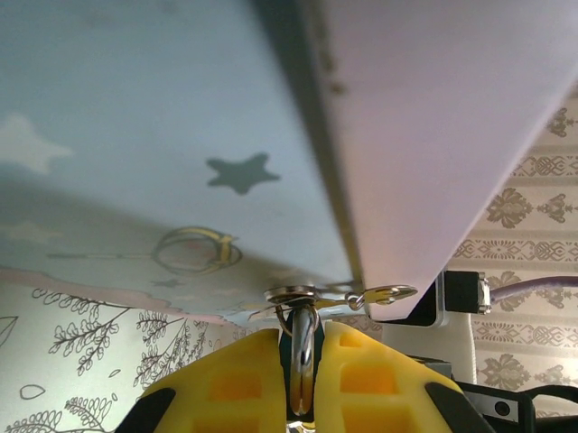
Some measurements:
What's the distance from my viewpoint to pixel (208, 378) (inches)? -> 2.7 in
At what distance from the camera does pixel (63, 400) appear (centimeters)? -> 9.7 cm
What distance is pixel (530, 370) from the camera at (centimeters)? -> 58.4 cm
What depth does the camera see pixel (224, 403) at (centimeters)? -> 5.9 cm
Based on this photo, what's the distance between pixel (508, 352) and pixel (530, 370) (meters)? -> 0.043 m
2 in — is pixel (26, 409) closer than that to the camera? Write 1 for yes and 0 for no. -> 0
